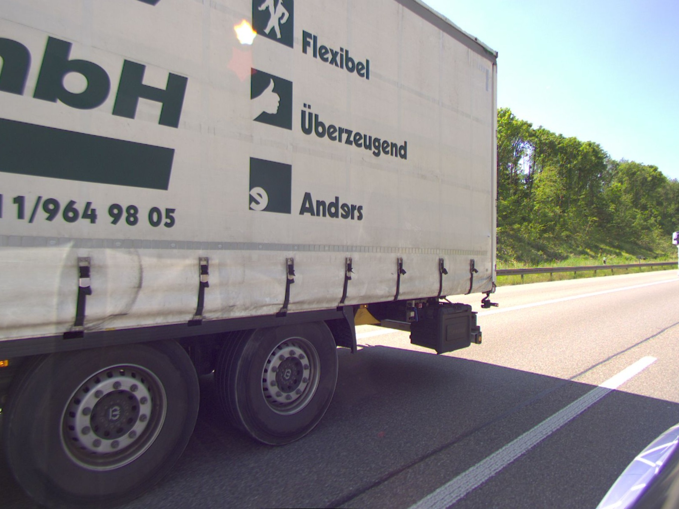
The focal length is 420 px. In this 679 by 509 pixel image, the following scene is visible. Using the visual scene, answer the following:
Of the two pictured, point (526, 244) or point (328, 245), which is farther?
point (526, 244)

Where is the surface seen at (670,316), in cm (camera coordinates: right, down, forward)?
(771, 139, 1042)

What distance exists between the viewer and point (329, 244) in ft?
10.8

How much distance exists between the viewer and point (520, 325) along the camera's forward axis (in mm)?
8908

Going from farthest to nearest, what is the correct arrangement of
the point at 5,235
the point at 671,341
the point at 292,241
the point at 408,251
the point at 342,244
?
the point at 671,341, the point at 408,251, the point at 342,244, the point at 292,241, the point at 5,235

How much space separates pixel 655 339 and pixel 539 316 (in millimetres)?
2716

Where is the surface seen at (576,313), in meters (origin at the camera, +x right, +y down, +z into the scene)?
(5.77, 1.39, 10.79)

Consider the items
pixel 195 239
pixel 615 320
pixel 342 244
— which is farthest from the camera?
pixel 615 320

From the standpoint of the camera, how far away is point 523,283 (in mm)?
20893

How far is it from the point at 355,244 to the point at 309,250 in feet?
1.35

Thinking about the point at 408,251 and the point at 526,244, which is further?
the point at 526,244

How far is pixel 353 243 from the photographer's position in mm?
3629

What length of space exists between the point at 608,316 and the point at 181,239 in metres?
10.6

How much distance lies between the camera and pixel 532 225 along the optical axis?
73.8m

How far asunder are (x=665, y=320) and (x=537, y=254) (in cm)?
5015

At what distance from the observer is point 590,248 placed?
79.6 meters

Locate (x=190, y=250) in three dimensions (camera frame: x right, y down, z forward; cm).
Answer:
(-102, -2, 280)

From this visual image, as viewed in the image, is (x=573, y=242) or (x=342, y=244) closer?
(x=342, y=244)

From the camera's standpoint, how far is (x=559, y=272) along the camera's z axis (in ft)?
90.9

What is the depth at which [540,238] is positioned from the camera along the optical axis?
2646 inches

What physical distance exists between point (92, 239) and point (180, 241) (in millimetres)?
486

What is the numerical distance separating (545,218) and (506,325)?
80.9 metres

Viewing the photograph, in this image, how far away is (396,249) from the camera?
13.1 feet
